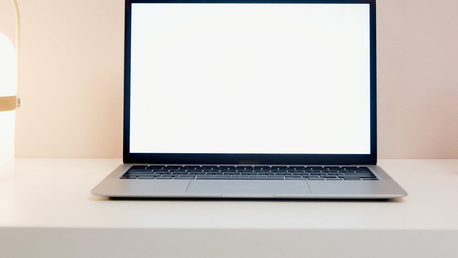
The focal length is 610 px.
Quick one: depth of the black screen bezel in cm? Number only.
75.7

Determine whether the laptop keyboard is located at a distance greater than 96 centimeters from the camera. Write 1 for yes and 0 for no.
0

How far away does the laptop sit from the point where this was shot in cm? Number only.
74.7

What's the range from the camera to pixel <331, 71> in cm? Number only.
74.9

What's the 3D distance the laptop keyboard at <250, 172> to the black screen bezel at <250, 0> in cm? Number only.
21.2

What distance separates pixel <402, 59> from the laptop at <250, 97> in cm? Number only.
23.2

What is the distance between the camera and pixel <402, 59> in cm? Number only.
83.6

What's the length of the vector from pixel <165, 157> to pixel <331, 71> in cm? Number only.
22.6

